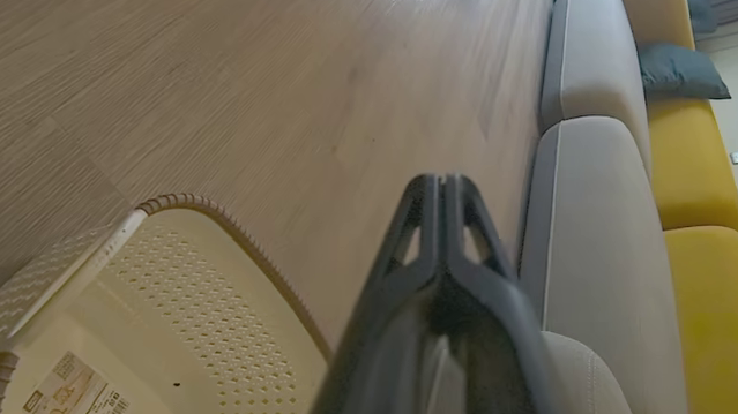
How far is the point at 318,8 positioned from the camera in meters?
0.914

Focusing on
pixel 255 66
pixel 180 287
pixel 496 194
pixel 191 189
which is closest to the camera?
pixel 180 287

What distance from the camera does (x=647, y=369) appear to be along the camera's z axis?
1.118 m

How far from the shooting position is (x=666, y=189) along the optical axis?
6.742 ft

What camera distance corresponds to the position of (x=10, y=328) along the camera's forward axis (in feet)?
1.220

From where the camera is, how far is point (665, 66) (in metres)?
2.447

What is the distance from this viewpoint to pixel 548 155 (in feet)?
5.676

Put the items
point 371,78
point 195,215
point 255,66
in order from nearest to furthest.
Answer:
point 195,215 → point 255,66 → point 371,78

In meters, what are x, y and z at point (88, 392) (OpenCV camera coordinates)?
(-0.230, 0.151, 0.532)

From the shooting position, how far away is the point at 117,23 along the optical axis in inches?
24.05

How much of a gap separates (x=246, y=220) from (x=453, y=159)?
65.7cm

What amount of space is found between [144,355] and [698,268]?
5.838ft

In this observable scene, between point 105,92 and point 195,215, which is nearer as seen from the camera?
point 195,215

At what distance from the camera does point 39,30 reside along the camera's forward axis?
542 mm

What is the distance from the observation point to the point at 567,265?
137.6cm

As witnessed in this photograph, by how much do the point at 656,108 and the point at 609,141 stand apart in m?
0.998

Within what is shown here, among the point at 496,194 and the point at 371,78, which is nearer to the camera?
the point at 371,78

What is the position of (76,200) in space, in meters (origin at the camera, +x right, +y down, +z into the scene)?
(-0.259, -0.009, 0.552)

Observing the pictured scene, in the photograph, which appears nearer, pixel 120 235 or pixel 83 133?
pixel 120 235

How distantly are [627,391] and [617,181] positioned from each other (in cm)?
61.4

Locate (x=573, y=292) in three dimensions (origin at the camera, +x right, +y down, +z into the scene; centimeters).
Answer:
(47.5, 20.2, 131.3)

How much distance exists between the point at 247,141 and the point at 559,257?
3.065 feet

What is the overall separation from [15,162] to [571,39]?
2.078 meters
